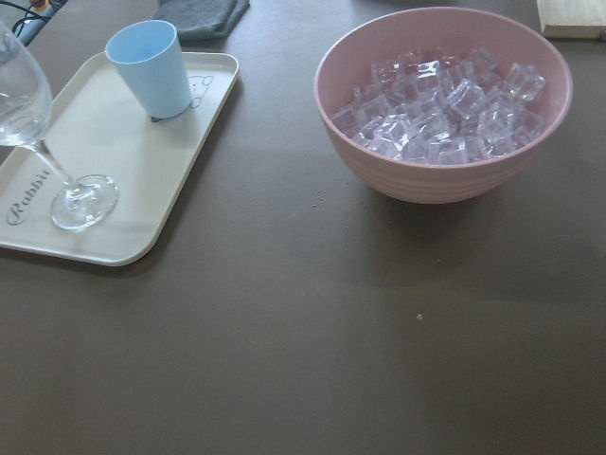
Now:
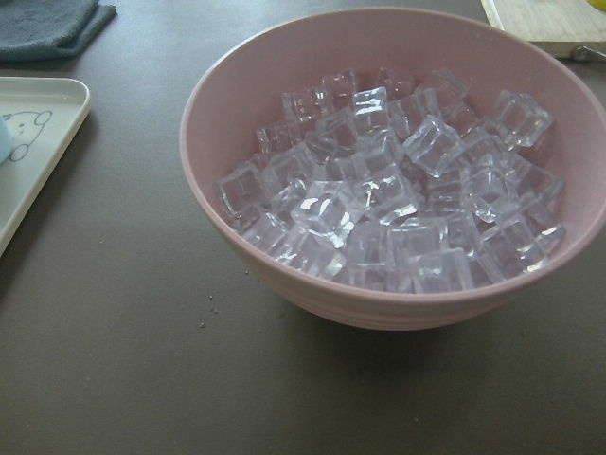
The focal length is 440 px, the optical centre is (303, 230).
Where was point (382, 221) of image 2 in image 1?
[427, 140]
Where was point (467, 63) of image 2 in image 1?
[496, 44]
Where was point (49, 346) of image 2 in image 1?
[226, 212]
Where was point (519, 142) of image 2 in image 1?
[524, 97]
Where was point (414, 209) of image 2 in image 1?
[447, 135]
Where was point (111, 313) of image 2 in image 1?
[259, 197]
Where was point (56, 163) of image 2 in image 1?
[219, 110]
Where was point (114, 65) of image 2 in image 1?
[251, 44]
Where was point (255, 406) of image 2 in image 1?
[344, 247]
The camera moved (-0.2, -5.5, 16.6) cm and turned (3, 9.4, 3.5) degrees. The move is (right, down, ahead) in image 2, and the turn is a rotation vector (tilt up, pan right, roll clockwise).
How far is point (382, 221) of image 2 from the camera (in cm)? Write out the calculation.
In image 1: (427, 140)
Lens distortion: small
With the camera's turn undone = (427, 140) rotated by (-3, -9.4, -3.5) degrees = (346, 161)
Parallax in y = 161 - 221 = -60 px
Pixels from centre = 161 - 230 = -69 px
Depth = (focal length * move down - pixels from centre * move ahead) / parallax = (440 * (-5.5) - (-69) * 16.6) / (-60) = (-2420 - (-1145.4)) / (-60) = -1274.6 / (-60) = 21.2 cm
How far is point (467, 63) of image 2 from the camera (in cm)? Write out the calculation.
In image 1: (496, 44)
Lens distortion: small
With the camera's turn undone = (496, 44) rotated by (-3, -9.4, -3.5) degrees = (402, 71)
Parallax in x = 402 - 467 = -65 px
Pixels from centre = 402 - 303 = 99 px
Depth = (focal length * move right - pixels from centre * move ahead) / parallax = (440 * (-0.2) - 99 * 16.6) / (-65) = (-88 - 1643.4) / (-65) = -1731.4 / (-65) = 26.6 cm
